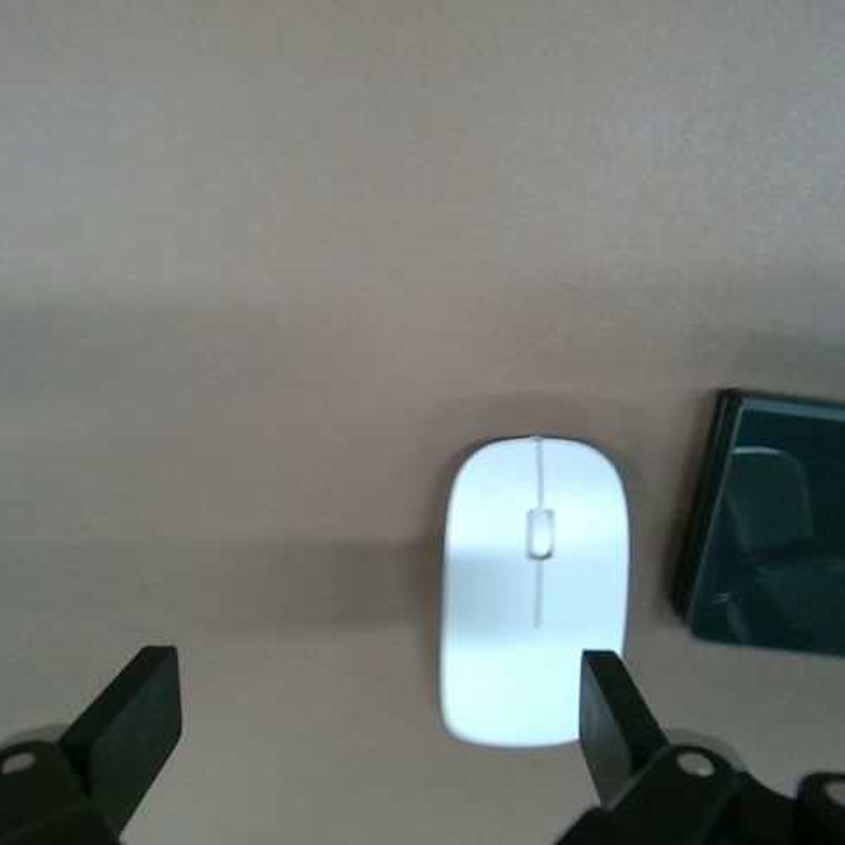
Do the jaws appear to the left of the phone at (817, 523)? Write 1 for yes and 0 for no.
1

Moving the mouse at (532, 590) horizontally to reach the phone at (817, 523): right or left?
right

